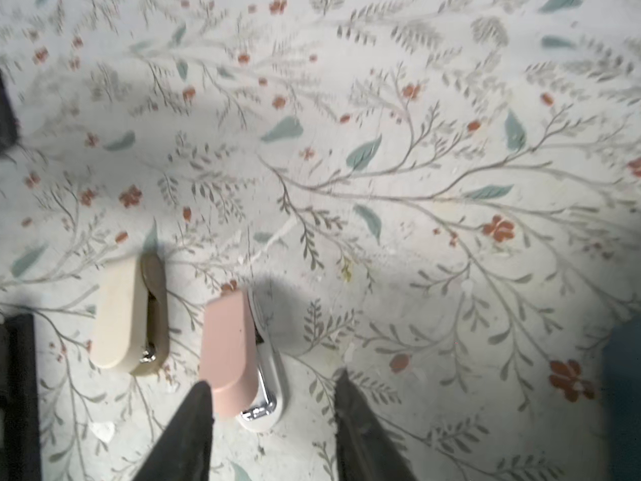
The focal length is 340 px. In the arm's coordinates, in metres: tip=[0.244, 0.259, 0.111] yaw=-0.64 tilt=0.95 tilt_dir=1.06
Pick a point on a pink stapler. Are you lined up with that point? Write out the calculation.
Pink stapler: pixel (229, 352)
Spot straight below the gripper: (303, 395)
Offset right in the picture ≈ -0.027 m
Offset up in the picture ≈ 0.016 m
Picture right, in the arm's axes = (cos(yaw), sin(yaw)) = (cos(-0.64), sin(-0.64)) = (0.802, -0.597)
Picture up, in the arm's axes = (-sin(yaw), cos(yaw)) = (0.597, 0.802)
Move = offset right · picture right + offset up · picture up = -0.027 · (0.802, -0.597) + 0.016 · (0.597, 0.802) = (-0.012, 0.029) m
Goal = tip + move = (0.244, 0.259) + (-0.012, 0.029) = (0.232, 0.288) m
Length of the move = √((-0.012)² + 0.029²) = 0.031 m
Lined up (within 0.02 m)? 0.031 ≥ 0.02, so no
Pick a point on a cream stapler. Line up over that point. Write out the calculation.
Cream stapler: pixel (121, 316)
Spot straight below the gripper: (303, 395)
Offset right in the picture ≈ -0.091 m
Offset up in the picture ≈ 0.036 m
Picture right, in the arm's axes = (cos(yaw), sin(yaw)) = (cos(-0.64), sin(-0.64)) = (0.802, -0.597)
Picture up, in the arm's axes = (-sin(yaw), cos(yaw)) = (0.597, 0.802)
Move = offset right · picture right + offset up · picture up = -0.091 · (0.802, -0.597) + 0.036 · (0.597, 0.802) = (-0.051, 0.083) m
Goal = tip + move = (0.244, 0.259) + (-0.051, 0.083) = (0.193, 0.342) m
Length of the move = √((-0.051)² + 0.083²) = 0.097 m
Lined up to begin with (within 0.02 m)? 0.097 ≥ 0.02, so no
